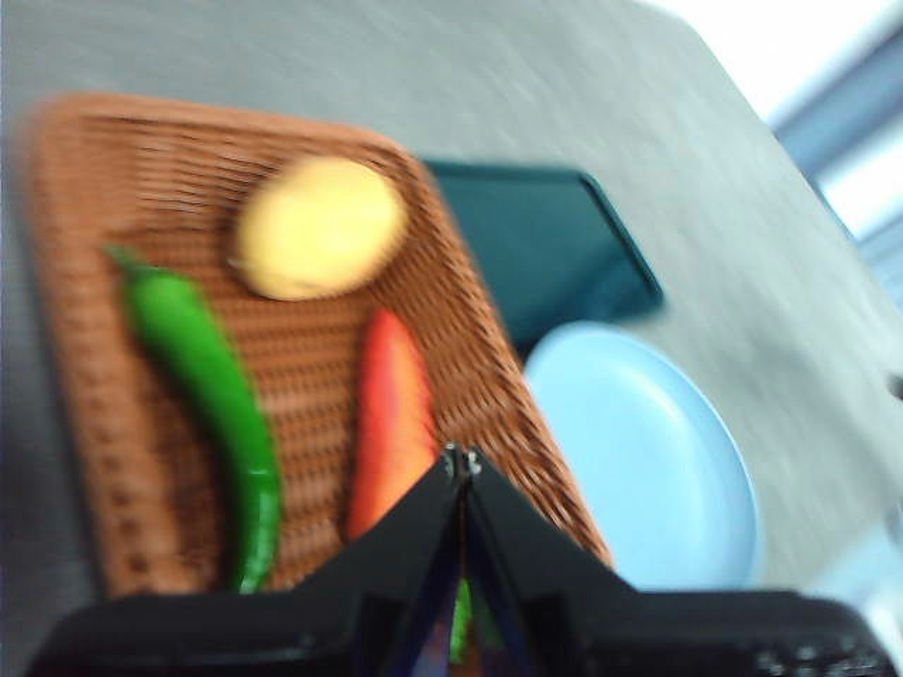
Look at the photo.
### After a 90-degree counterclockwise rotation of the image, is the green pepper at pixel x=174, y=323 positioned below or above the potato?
Below.

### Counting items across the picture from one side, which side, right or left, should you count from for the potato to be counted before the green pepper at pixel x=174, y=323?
Right.

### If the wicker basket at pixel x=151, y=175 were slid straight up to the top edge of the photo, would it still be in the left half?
Yes.

